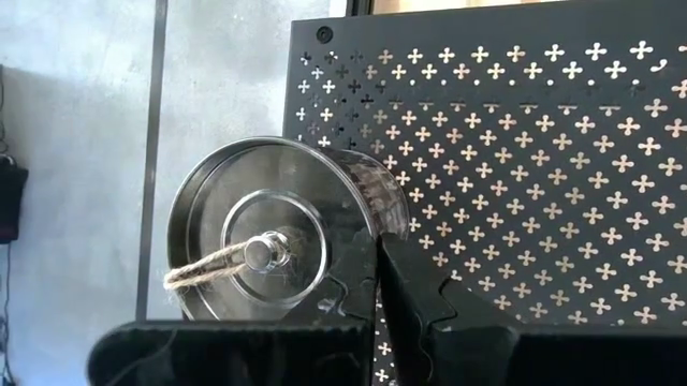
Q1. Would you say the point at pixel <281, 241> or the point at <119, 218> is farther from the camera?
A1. Between the point at pixel <281, 241> and the point at <119, 218>, the object deeper in the scene is the point at <119, 218>.

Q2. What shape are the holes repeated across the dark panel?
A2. Small plus or cross shapes

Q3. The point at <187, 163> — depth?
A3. The camera sees the point at <187, 163> at a depth of 1391mm.

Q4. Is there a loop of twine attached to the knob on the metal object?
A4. Yes, a loop of twine is attached to the knob.

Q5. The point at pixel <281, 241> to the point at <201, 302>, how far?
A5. Measured in 3D, the distance from the point at pixel <281, 241> to the point at <201, 302> is 46mm.

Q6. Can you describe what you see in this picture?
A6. A shiny round metal container with a knob and a loop of twine is near my black gripper, beside a dark perforated panel and a grey surface.

